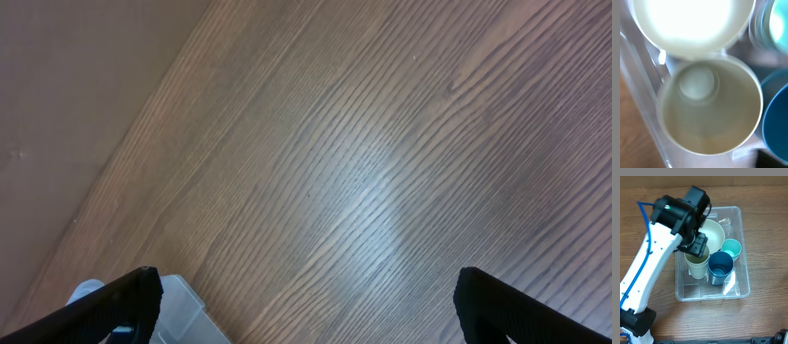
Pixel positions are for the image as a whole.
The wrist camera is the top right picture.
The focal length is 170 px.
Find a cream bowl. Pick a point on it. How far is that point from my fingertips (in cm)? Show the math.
Where the fingertips would meet: pixel (680, 154), depth ≈ 9.5 cm
Cream bowl: pixel (691, 26), depth ≈ 28.7 cm
Ahead = object depth − fingertip depth = 28.7 − 9.5 = 19.2 cm
Right of the fingertips ≈ 1.7 cm
Down from the fingertips ≈ -14.9 cm
Straight-line distance = √(ahead² + right² + down²) = √(19.2² + 1.7² + (-14.9)²) = 24.4 cm
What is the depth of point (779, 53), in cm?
33.1
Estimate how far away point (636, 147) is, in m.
0.39
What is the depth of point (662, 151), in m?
0.39
